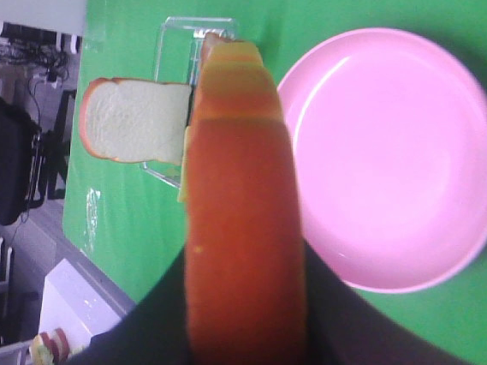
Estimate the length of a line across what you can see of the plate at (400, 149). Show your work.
Real size ≈ 20.2 cm
Edge pixels: (375, 28), (421, 289)
Size in the image = √((421 - 375)² + (289 - 28)²) = 265 px
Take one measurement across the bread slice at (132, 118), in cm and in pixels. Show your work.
Real size ≈ 9.7 cm
Edge pixels: (128, 162), (137, 80)
Size in the image = √((137 - 128)² + (162 - 80)²) = 82 px
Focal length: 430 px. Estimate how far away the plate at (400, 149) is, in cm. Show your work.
Depth = focal length · real size / size in the image = 430 · 20.2 / 265 = 32.8 cm
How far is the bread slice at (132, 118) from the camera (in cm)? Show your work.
Depth = focal length · real size / size in the image = 430 · 9.7 / 82 = 50.9 cm
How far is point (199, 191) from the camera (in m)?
0.07
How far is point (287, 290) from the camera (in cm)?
6.8
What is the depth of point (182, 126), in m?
0.55
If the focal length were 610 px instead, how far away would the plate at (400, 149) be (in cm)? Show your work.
Depth = focal length · real size / size in the image = 610 · 20.2 / 265 = 46.5 cm
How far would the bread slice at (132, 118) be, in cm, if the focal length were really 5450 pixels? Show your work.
Depth = focal length · real size / size in the image = 5450 · 9.7 / 82 = 644.7 cm
